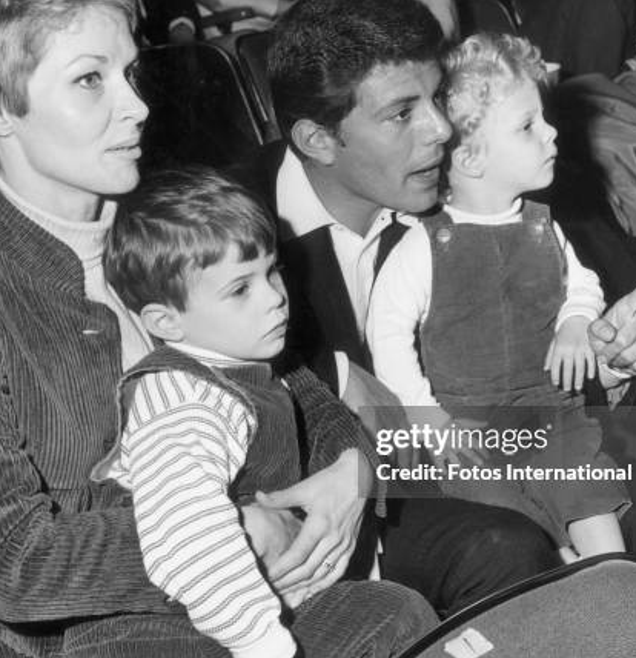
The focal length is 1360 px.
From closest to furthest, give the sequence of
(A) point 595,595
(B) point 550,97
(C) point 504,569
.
(A) point 595,595 < (C) point 504,569 < (B) point 550,97

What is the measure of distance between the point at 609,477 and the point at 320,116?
569 millimetres

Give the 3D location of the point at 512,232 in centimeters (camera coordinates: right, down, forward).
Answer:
(24, -12, 171)

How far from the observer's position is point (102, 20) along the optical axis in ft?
4.26

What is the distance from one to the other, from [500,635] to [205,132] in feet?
5.68

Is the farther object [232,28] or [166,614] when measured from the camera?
[232,28]

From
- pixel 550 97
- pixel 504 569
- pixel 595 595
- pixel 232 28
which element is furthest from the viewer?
pixel 232 28

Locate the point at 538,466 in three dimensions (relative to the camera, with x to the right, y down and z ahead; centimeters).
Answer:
(27, 17, 166)

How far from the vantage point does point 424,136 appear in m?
1.67

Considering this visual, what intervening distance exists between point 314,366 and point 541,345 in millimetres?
291

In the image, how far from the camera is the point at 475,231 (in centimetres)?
169

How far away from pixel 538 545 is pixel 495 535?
0.16ft

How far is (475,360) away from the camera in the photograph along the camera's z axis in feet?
5.57

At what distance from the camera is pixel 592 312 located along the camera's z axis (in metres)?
1.70

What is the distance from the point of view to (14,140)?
1.31 m

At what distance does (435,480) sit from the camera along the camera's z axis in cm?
165

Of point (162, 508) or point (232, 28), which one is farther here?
point (232, 28)

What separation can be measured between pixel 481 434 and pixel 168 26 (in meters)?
1.84

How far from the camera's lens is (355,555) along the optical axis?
1.52 metres

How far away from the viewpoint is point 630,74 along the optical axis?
2744 millimetres

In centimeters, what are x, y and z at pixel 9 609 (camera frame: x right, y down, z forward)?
(-28, 25, 121)

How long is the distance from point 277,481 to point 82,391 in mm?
217

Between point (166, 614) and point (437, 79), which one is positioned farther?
point (437, 79)
